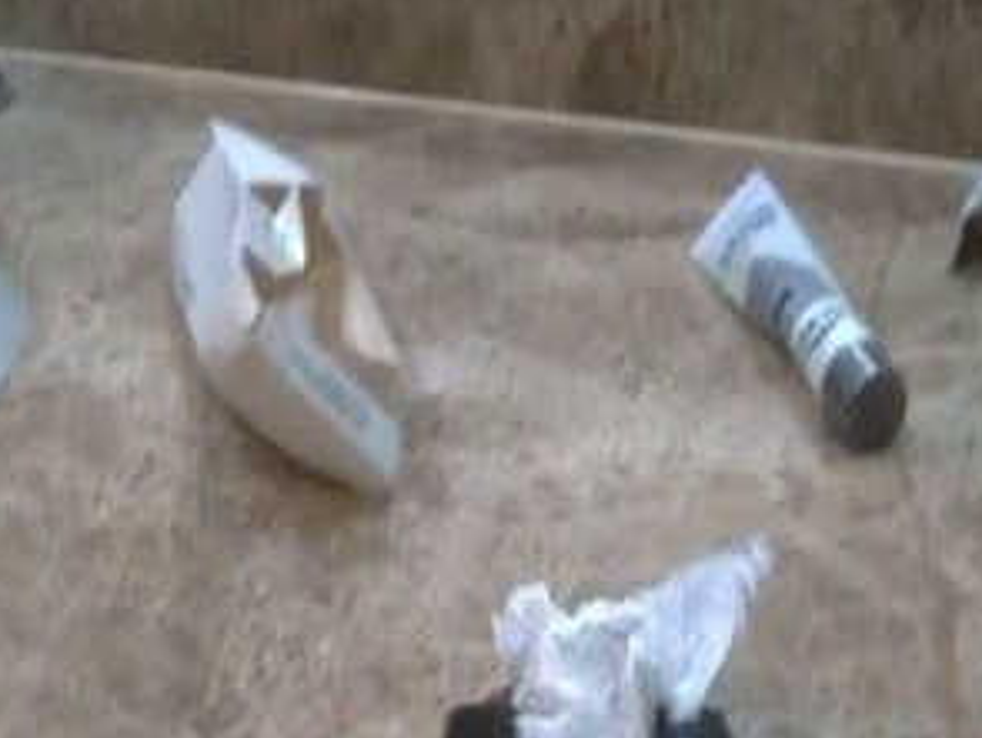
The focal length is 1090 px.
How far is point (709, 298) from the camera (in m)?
0.379
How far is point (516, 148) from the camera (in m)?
0.479
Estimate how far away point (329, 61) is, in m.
0.532
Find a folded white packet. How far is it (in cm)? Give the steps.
Pixel: (278, 298)
Endpoints: (195, 358), (362, 274)
Span in pixels = sqrt((362 - 195)**2 + (358 - 274)**2) = 187 px
Actual span ~ 5.1 cm
Distance = focal length * actual span / span in pixels = 1090 * 5.1 / 187 = 29.7 cm
